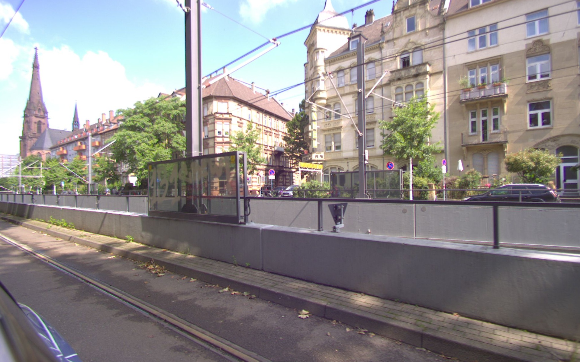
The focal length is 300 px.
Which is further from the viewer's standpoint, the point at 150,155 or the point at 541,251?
the point at 150,155

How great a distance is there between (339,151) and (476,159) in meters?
13.3

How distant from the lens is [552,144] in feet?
74.9

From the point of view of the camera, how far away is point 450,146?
2699 centimetres

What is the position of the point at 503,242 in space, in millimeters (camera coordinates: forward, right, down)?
(9097, 6578, 1846)

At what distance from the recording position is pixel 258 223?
615 inches

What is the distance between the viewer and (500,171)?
2479cm

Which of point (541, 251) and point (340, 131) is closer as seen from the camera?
point (541, 251)

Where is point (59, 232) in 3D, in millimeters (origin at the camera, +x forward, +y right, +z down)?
(9512, -7116, 1615)

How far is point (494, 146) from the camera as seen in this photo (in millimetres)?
25019

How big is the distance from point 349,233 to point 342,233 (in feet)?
1.07

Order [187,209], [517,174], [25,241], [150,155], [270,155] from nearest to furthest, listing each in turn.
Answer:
1. [187,209]
2. [25,241]
3. [517,174]
4. [150,155]
5. [270,155]

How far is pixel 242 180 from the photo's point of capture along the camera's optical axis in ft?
16.0

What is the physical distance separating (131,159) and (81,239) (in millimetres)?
41835

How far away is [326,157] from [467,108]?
14.6m

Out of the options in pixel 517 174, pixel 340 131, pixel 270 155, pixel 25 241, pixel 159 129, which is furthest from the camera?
pixel 270 155

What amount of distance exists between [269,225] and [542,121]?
23183 mm

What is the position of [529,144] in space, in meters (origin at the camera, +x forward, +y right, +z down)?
(23.60, 19.06, -2.75)

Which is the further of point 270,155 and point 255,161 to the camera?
point 270,155

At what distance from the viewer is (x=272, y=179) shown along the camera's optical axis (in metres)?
29.9

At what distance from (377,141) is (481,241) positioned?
2282 cm

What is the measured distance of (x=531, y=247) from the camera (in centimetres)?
873

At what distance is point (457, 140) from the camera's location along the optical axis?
26.7 metres
